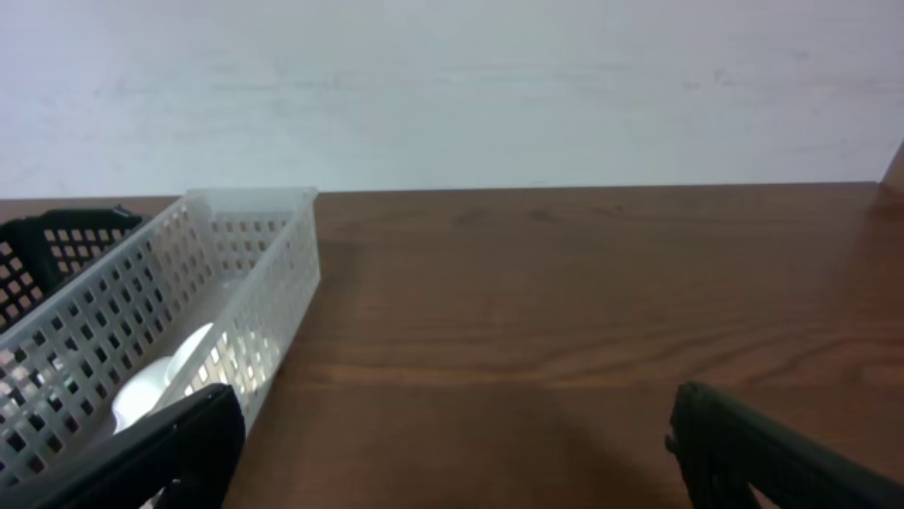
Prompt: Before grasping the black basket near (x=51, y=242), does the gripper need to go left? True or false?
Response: true

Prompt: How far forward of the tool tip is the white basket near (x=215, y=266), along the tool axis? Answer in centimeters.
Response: 31.1

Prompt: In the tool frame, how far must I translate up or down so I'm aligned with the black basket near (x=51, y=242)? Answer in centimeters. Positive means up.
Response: -8.2

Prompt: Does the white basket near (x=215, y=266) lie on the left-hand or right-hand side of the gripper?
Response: left

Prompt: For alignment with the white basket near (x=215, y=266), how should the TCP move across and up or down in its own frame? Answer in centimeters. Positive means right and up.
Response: [-22.0, -11.8]

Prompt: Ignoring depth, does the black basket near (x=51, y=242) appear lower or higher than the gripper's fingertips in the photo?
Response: higher

